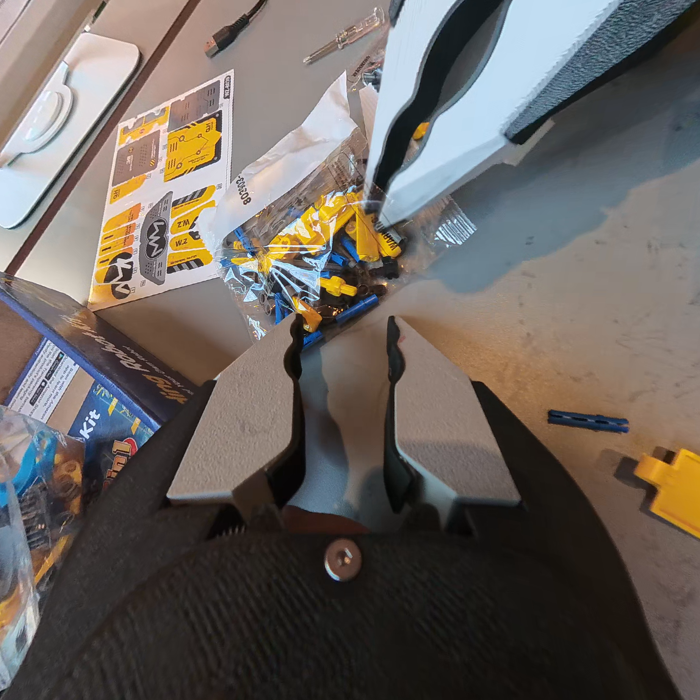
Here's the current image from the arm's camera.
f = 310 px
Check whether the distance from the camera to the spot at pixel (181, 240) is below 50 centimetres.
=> Yes.
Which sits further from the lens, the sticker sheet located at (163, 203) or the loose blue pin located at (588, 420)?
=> The farther one is the sticker sheet.
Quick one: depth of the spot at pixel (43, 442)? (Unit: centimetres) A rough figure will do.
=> Around 15 centimetres.
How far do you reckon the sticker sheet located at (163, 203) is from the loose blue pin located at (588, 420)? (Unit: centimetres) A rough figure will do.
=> Looks like 30 centimetres.
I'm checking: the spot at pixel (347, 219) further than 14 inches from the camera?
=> No.
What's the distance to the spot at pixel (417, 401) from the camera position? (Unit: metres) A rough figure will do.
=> It's about 0.09 metres away.
